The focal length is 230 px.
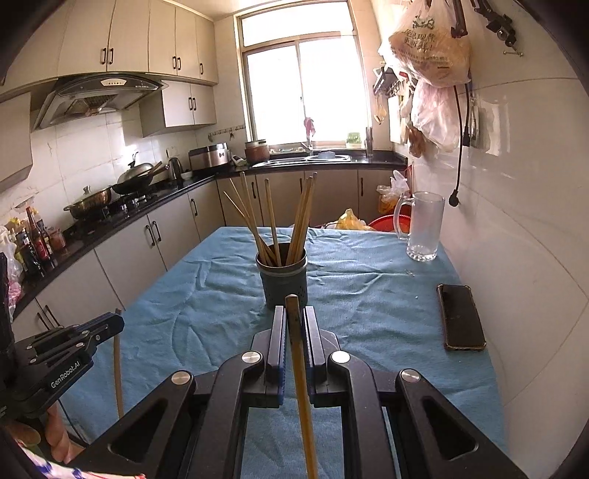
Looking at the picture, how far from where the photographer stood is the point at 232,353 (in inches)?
12.43

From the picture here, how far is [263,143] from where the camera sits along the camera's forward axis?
71.31 inches

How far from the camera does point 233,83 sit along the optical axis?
170.0 centimetres

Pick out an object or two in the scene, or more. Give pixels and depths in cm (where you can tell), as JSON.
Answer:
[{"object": "phone", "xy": [460, 317], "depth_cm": 29.8}, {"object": "glass mug", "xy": [423, 228]}]

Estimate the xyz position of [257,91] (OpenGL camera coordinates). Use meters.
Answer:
(-0.329, 1.621, -1.806)

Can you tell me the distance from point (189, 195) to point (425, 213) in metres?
1.43

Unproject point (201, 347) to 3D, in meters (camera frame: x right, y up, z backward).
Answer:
(-0.144, -0.150, -0.326)

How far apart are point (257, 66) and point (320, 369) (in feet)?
8.26

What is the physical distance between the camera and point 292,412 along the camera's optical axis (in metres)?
0.23

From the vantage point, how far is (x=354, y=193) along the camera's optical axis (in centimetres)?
147.0

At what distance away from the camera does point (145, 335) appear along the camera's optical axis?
343 millimetres

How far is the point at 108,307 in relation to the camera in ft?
2.71

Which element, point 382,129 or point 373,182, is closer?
point 373,182

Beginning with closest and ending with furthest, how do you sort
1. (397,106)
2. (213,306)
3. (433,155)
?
(213,306) < (433,155) < (397,106)

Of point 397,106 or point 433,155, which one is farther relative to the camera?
point 397,106

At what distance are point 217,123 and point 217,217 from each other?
1.06 metres

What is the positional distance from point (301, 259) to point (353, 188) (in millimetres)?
1270

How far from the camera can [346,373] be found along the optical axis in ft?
0.23
